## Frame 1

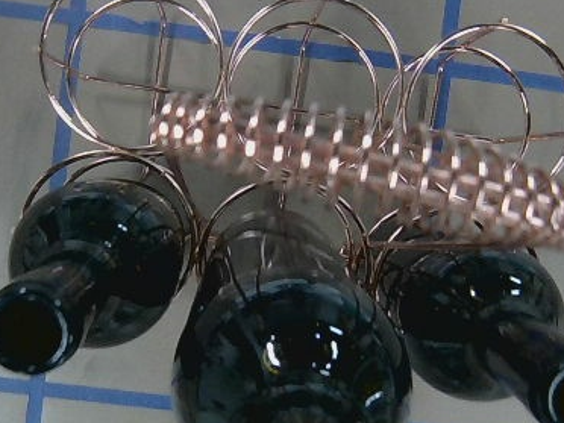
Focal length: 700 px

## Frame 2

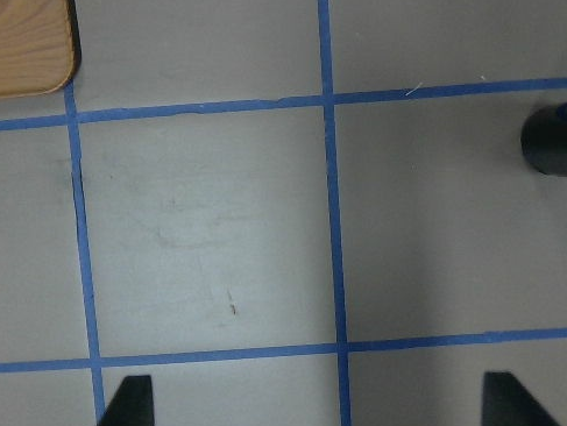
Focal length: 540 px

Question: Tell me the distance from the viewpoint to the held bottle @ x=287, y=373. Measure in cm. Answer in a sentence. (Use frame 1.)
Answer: The photo places the held bottle @ x=287, y=373 at a depth of 17.4 cm.

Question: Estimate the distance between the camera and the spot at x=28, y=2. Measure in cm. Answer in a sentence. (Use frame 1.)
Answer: Judging by eye, the spot at x=28, y=2 is 44.4 cm from the camera.

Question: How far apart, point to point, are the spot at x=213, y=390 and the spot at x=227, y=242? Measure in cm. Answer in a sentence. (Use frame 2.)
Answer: In the real scene, the spot at x=213, y=390 and the spot at x=227, y=242 are separated by 14.8 cm, point to point.

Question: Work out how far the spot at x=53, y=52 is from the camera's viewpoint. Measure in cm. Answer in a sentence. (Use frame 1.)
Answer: In camera coordinates, the spot at x=53, y=52 has a depth of 44.6 cm.

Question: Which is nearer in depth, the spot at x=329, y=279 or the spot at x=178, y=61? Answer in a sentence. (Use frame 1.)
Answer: Looking at the spot at x=329, y=279 and the spot at x=178, y=61, what sits nearer the lens is the spot at x=329, y=279.

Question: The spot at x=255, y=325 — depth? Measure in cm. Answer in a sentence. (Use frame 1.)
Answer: The z-distance from the camera to the spot at x=255, y=325 is 18.6 cm.

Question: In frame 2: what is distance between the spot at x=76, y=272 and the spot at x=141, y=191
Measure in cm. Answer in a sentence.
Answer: A straight line from the spot at x=76, y=272 to the spot at x=141, y=191 would be 10.3 cm long.

